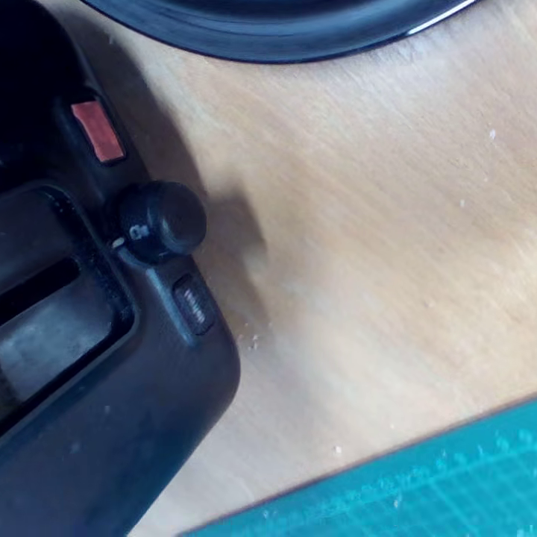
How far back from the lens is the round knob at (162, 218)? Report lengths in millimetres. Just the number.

234

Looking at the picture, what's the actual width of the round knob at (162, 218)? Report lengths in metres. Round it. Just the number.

0.04

